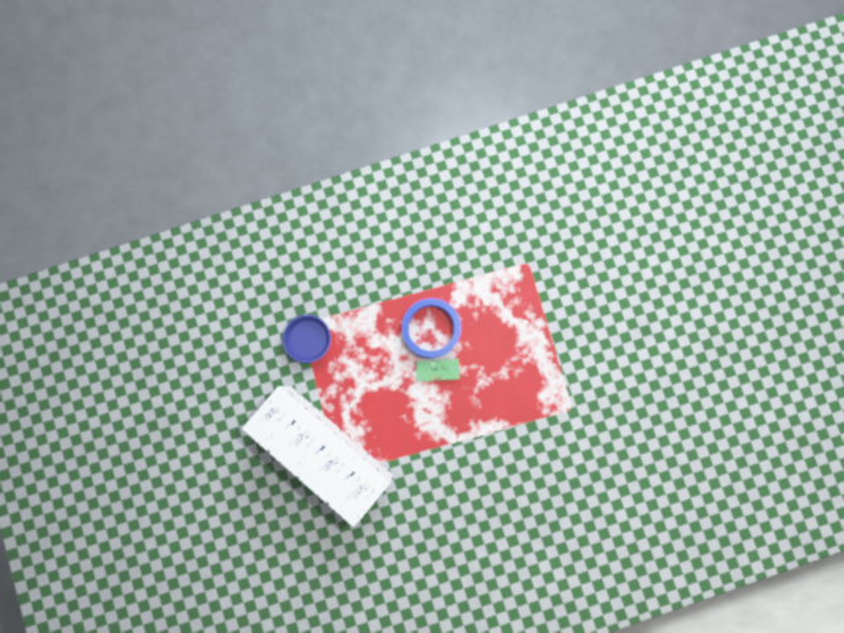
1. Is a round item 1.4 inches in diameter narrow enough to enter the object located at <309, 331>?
Yes.
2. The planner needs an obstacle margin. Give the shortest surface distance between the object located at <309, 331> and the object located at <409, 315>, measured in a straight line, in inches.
4.6
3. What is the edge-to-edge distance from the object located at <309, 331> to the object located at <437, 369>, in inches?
5.7
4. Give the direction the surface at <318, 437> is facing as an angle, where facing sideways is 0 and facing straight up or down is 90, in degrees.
90
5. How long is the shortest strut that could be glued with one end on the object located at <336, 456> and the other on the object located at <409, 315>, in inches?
6.9
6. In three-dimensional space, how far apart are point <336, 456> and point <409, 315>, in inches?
10.0
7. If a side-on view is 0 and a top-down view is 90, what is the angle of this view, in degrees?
84
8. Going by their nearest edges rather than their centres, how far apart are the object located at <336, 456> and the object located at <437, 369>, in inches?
5.6
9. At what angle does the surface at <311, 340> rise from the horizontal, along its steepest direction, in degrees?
0
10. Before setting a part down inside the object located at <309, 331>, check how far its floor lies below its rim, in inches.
0.6
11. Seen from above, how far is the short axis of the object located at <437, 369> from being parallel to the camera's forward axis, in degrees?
3
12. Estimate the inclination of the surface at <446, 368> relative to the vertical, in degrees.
90
